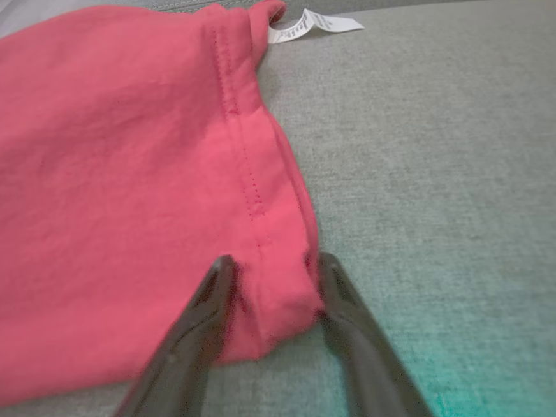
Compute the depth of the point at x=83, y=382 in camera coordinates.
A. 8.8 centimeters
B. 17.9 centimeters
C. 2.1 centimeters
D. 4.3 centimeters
A

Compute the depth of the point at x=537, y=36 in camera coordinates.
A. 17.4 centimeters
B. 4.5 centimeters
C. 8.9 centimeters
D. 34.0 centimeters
A

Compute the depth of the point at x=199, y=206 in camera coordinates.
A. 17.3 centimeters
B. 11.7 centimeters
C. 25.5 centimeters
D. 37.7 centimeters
B

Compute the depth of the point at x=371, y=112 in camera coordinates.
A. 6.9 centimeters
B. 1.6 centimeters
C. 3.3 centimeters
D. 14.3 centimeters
D

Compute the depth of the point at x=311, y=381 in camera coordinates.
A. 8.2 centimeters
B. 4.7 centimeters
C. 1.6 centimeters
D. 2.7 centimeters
A

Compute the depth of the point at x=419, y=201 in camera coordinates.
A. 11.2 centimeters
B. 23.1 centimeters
A

